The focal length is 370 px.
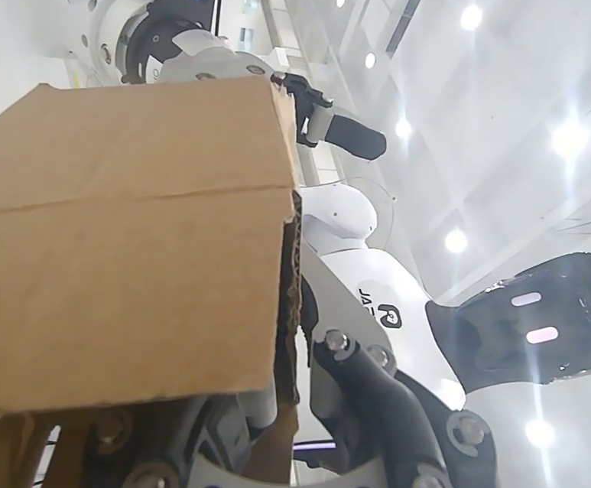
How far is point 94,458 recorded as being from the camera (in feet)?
0.212

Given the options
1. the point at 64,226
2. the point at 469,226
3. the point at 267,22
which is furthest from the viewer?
the point at 267,22

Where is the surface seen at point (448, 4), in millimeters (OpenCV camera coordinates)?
(1853, -2902, 4344)

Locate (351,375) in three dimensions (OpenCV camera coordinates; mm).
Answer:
(13, 30, 83)

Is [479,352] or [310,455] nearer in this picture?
[310,455]

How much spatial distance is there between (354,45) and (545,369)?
20.734 ft

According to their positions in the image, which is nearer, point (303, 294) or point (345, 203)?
point (303, 294)

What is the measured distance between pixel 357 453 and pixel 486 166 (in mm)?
4800

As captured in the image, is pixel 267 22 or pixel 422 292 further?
pixel 267 22

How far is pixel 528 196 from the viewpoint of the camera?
3924 mm

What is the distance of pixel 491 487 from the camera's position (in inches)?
2.50

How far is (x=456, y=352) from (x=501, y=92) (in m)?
4.462

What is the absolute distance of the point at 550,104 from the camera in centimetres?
364.3

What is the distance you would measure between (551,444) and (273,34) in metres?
7.028

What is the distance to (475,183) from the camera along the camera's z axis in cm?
434.6

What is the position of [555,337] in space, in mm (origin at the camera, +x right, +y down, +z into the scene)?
(343, 123, 472)

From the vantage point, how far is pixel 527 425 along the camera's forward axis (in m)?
3.468

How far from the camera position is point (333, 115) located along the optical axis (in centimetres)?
23.2

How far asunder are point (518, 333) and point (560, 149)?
407.5 cm

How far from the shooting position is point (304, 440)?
0.428m

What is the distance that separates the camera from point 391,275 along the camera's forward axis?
505 mm

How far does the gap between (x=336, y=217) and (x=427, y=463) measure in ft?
1.837

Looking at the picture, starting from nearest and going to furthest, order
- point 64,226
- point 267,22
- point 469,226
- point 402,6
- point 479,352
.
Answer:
point 64,226 → point 479,352 → point 469,226 → point 402,6 → point 267,22
